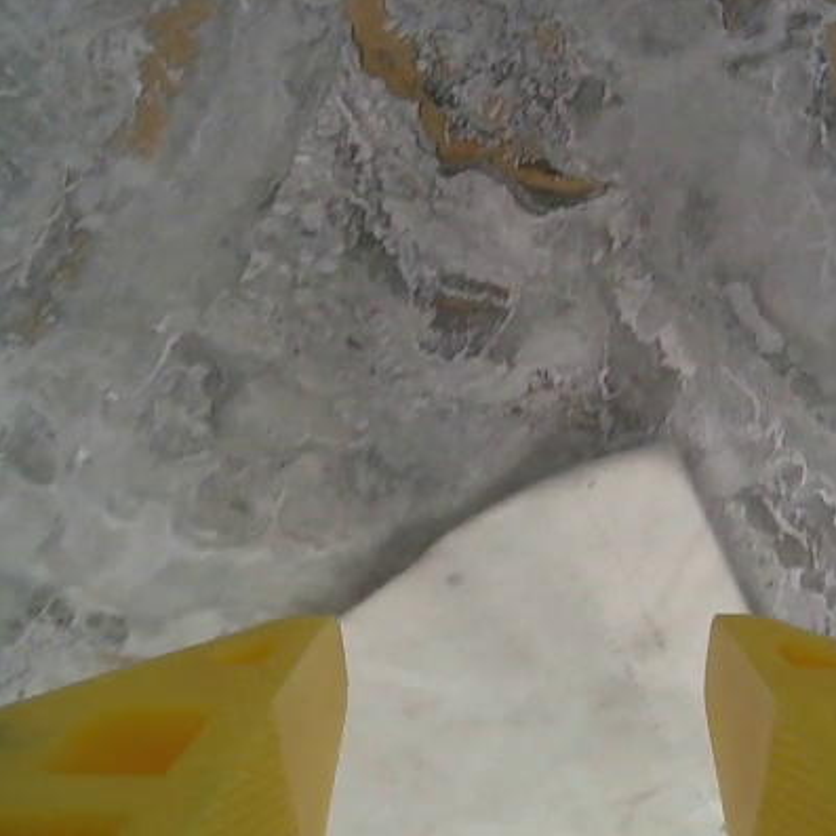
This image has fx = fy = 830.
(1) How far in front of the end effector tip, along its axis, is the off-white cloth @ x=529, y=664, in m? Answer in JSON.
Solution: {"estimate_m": 0.027}
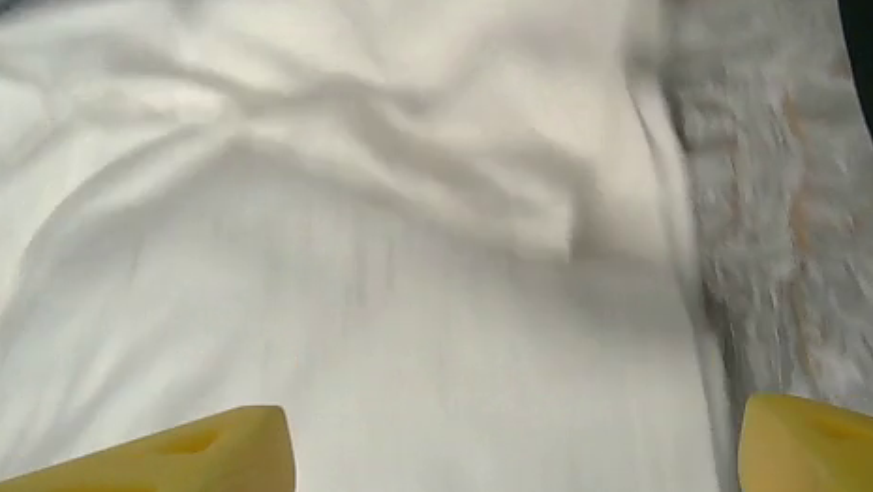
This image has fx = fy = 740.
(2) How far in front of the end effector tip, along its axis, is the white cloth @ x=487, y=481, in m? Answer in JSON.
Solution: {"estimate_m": 0.090}
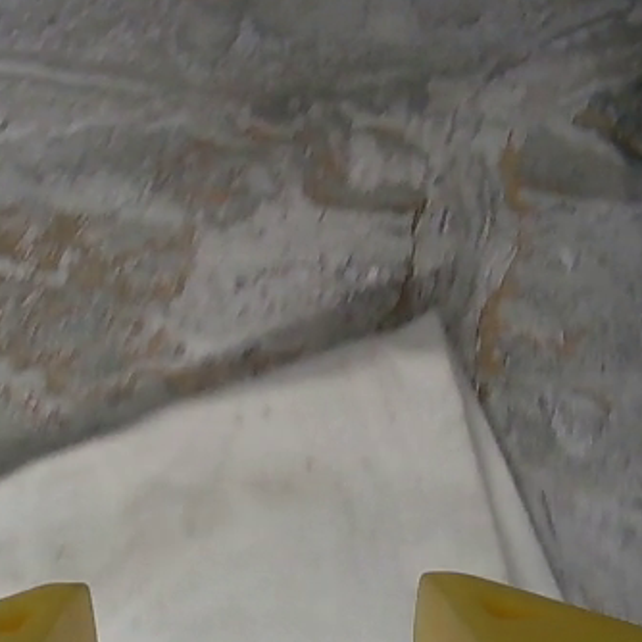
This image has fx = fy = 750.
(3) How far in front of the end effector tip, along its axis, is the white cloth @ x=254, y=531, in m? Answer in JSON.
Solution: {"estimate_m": 0.063}
